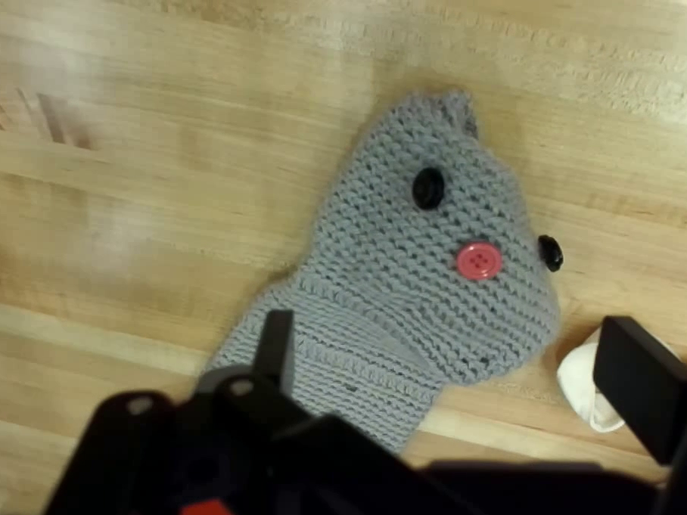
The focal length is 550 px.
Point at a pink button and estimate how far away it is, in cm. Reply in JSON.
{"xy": [478, 258], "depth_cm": 24.0}
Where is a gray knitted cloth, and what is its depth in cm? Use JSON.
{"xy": [408, 327], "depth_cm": 29.2}
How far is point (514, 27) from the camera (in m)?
0.237
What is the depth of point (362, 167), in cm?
25.5
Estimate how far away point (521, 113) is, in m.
0.256
